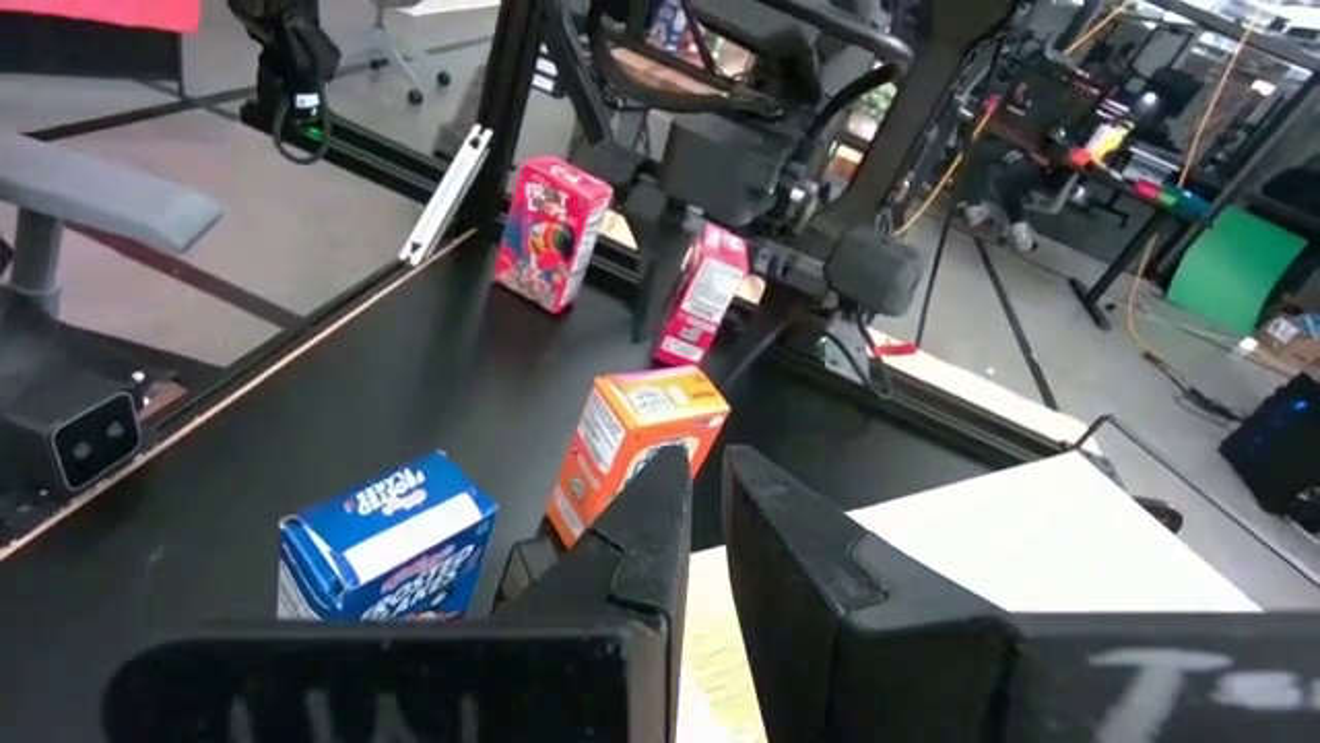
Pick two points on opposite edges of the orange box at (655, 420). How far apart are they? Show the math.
Physical size ≈ 10.7 cm
Edges: (560, 474), (715, 388)
Size in pixels = √((715 - 560)² + (474 - 388)²) = 177 px
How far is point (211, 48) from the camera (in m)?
2.829
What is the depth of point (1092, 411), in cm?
289.4
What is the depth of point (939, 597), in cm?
6.0
